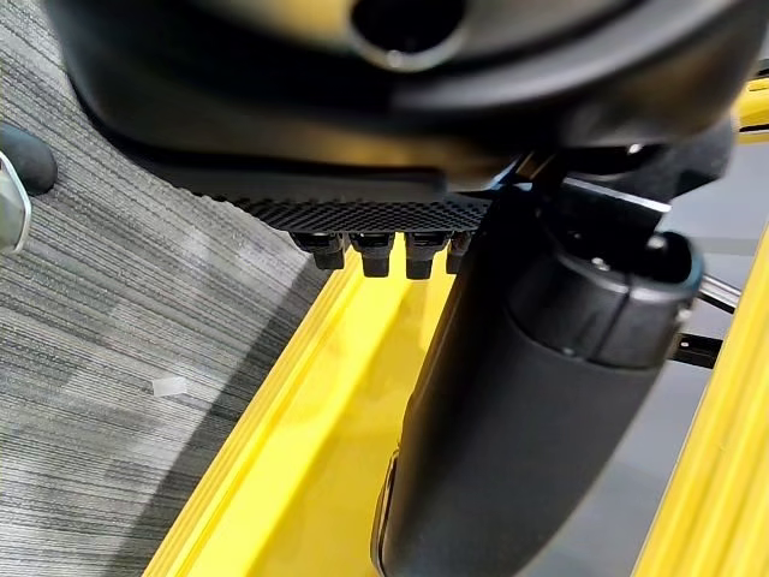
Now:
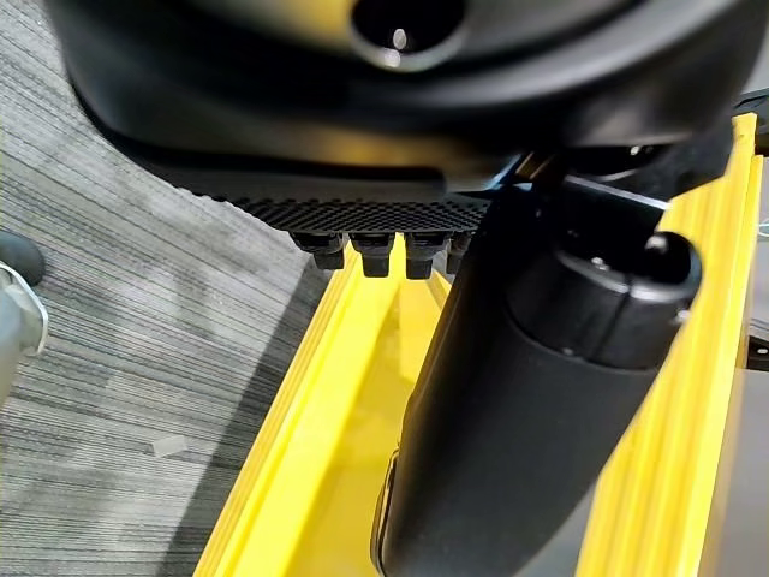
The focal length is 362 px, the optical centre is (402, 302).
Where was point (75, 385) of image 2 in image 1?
[77, 307]
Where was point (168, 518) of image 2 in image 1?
[159, 461]
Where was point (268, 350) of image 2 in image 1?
[284, 303]
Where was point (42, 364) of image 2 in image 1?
[44, 279]
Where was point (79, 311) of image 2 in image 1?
[90, 229]
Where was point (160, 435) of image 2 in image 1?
[161, 374]
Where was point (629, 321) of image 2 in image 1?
on the gripper
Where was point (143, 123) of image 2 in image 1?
on the gripper
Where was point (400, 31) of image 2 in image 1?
moved
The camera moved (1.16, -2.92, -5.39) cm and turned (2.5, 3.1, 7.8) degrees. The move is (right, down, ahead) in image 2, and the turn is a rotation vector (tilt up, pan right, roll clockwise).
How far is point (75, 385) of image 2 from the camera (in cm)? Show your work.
In image 1: (77, 307)
Lens distortion: small
With the camera's turn undone = (77, 307) rotated by (-2.5, -3.1, -7.8) degrees = (43, 371)
Shift in x = 43 - 75 = -32 px
Pixels from centre = 43 - 402 = -359 px
Depth = (focal length * move right - pixels from centre * move ahead) / shift = (362 * 1.16 - (-359) * (-5.39)) / (-32) = (419.92 - 1935.01) / (-32) = -1515.09 / (-32) = 47.3 cm
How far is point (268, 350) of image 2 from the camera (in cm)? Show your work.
In image 1: (284, 303)
Lens distortion: small
With the camera's turn undone = (284, 303) rotated by (-2.5, -3.1, -7.8) degrees = (264, 337)
Shift in y = 337 - 350 = -13 px
Pixels from centre = 337 - 302 = 35 px
Depth = (focal length * move down - pixels from centre * move ahead) / shift = (362 * (-2.92) - 35 * (-5.39)) / (-13) = (-1057.04 - (-188.65)) / (-13) = -868.39 / (-13) = 66.8 cm
